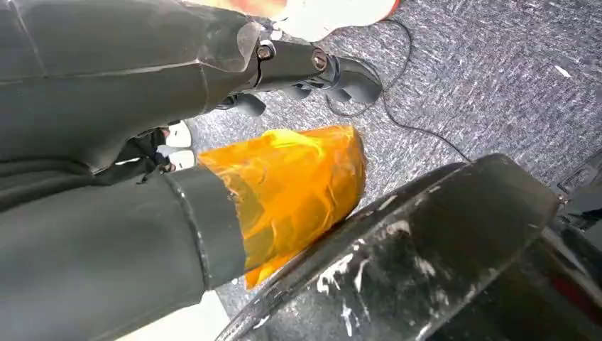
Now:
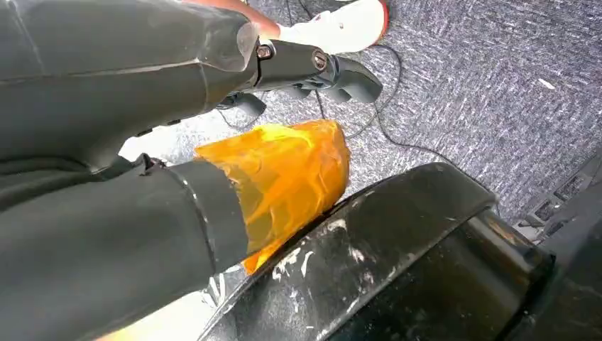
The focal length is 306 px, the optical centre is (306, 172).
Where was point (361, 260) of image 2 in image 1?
[432, 274]
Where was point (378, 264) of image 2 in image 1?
[452, 281]
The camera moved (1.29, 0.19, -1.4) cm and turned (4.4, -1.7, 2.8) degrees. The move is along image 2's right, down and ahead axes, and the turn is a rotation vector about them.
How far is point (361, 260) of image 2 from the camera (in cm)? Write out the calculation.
Same point in image 1: (432, 274)
Lens distortion: small
Corrected for the turn = (432, 274) rotated by (-4.4, 1.7, -2.8) degrees = (452, 296)
Shift in x = 452 − 361 = 91 px
Pixels from centre = 452 − 306 = 146 px
Depth = (focal length × move right − pixels from centre × move ahead) ÷ shift = (306 × 1.29 − 146 × (-1.4)) ÷ 91 = (394.74 − (-204.4)) ÷ 91 = 599.14 ÷ 91 = 6.6 cm
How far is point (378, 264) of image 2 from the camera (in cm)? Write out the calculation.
Same point in image 1: (452, 281)
Lens distortion: small
Corrected for the turn = (452, 281) rotated by (-4.4, 1.7, -2.8) degrees = (474, 302)
Shift in x = 474 − 378 = 96 px
Pixels from centre = 474 − 306 = 168 px
Depth = (focal length × move right − pixels from centre × move ahead) ÷ shift = (306 × 1.29 − 168 × (-1.4)) ÷ 96 = (394.74 − (-235.2)) ÷ 96 = 629.94 ÷ 96 = 6.6 cm
